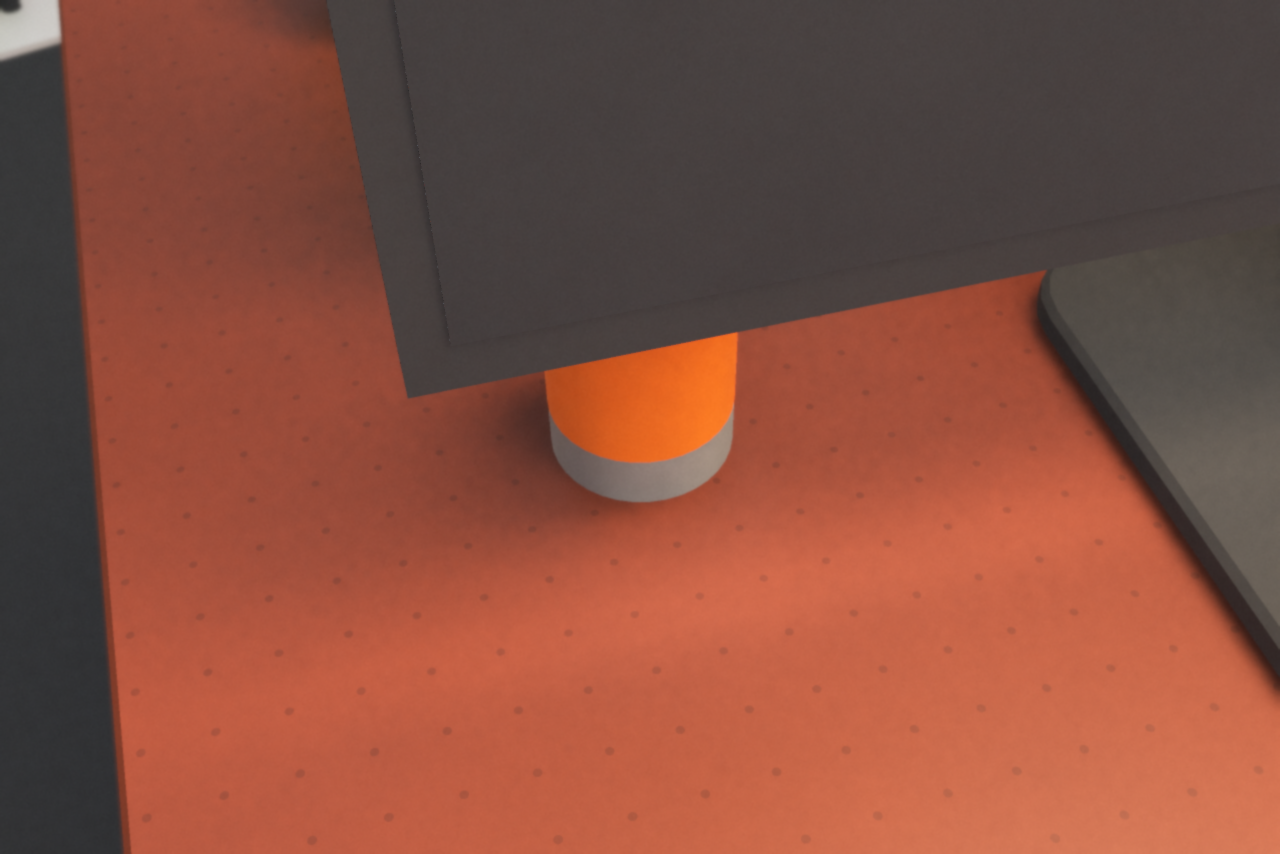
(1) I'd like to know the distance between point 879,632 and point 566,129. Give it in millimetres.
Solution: approx 155 mm
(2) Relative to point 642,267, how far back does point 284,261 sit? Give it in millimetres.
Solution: By about 173 mm.
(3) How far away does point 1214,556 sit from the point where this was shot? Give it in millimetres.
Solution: I'd estimate 322 mm.
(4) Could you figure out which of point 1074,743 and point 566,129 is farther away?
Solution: It would be point 1074,743.
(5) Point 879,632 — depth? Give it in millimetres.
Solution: 319 mm from the camera.
